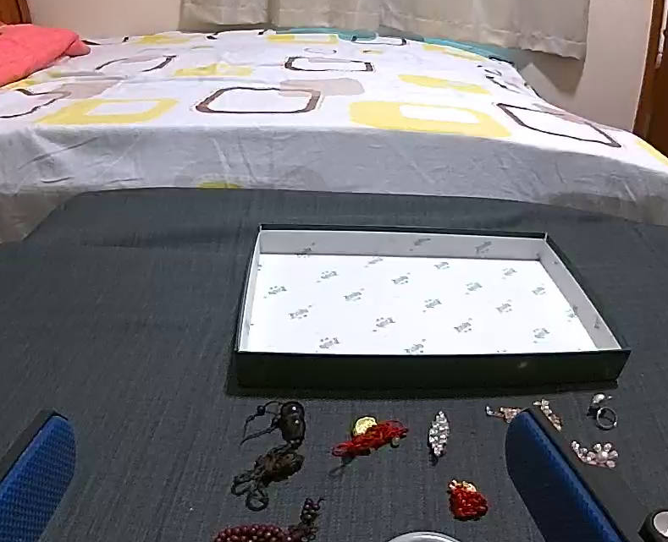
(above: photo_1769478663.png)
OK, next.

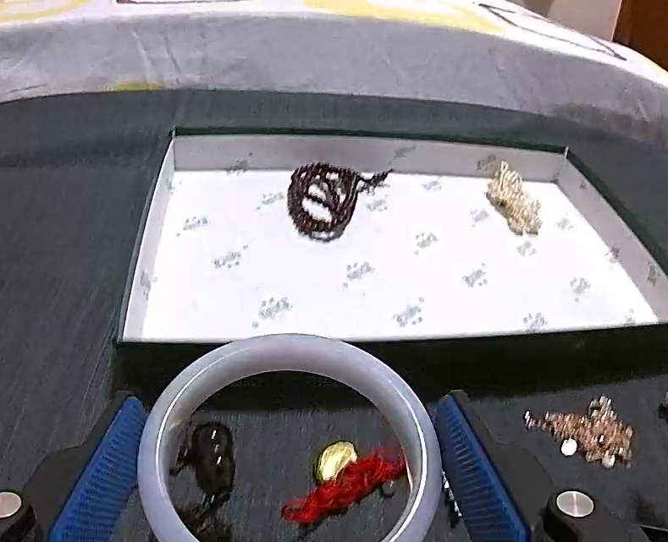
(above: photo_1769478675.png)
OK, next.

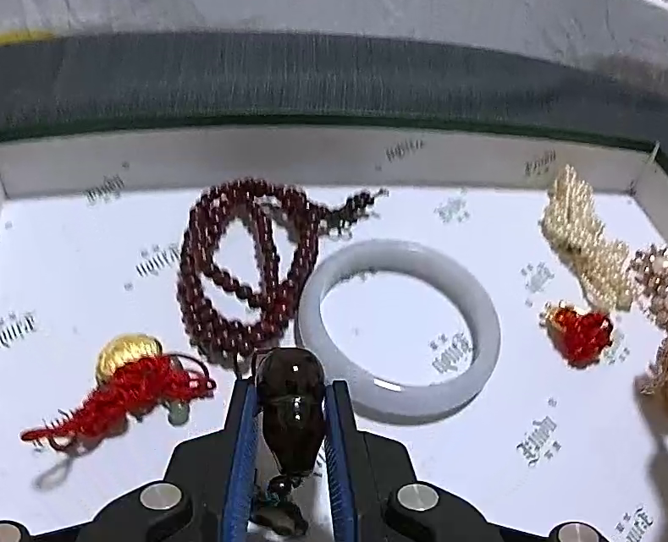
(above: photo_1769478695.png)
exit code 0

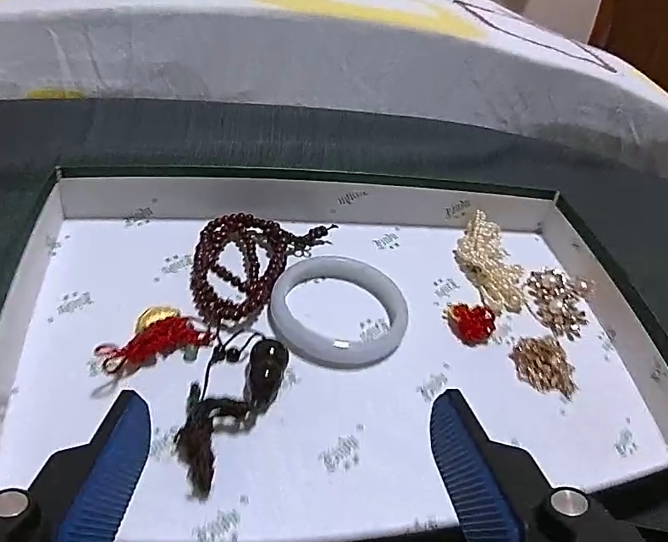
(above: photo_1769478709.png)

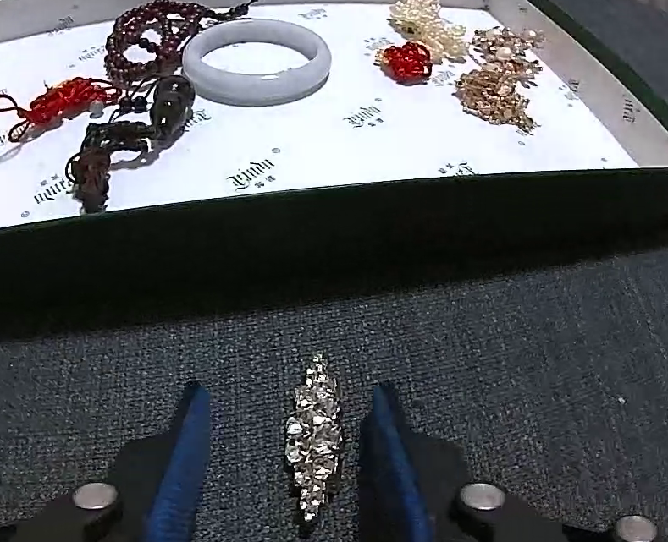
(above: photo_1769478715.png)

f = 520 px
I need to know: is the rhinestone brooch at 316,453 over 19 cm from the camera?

Nope

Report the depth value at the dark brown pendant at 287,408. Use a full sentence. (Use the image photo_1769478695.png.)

Seen from the camera, the dark brown pendant at 287,408 lies at a depth of 11.3 cm.

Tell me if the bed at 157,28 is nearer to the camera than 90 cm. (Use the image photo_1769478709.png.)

Yep

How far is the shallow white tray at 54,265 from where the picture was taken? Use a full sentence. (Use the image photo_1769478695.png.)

The shallow white tray at 54,265 appears at a camera distance of 17.4 cm.

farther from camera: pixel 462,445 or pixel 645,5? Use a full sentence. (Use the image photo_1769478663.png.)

Out of pixel 462,445 and pixel 645,5, the one further from the camera is pixel 645,5.

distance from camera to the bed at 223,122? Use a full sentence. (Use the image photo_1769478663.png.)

The bed at 223,122 is at a depth of 78.2 cm.

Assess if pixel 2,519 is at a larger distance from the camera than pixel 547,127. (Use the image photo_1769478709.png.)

Nope

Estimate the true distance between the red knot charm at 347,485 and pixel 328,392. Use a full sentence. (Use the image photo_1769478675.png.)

Measured in 3D, the distance from the red knot charm at 347,485 to pixel 328,392 is 5.4 cm.

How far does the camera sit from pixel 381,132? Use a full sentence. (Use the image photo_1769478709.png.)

Pixel 381,132 lies at roughly 46.1 cm from the camera.

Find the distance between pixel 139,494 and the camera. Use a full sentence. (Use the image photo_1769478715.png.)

Pixel 139,494 is at a depth of 7.7 cm.

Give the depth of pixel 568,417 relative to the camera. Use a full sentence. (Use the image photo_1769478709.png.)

The distance from the camera to pixel 568,417 is 23.8 cm.

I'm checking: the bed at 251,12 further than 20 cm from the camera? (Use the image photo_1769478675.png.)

Yep

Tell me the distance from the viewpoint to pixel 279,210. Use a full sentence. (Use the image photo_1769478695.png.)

From the lens, pixel 279,210 is about 20.6 cm away.

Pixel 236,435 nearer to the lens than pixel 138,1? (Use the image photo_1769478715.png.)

Yep

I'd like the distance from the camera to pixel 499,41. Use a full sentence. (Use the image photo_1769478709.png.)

Pixel 499,41 has a depth from the camera of 51.7 cm.

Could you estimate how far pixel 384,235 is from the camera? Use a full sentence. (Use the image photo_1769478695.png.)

Pixel 384,235 is at a depth of 20.9 cm.

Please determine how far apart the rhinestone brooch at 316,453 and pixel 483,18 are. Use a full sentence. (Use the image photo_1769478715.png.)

Between the rhinestone brooch at 316,453 and pixel 483,18, the distance is 29.9 cm.

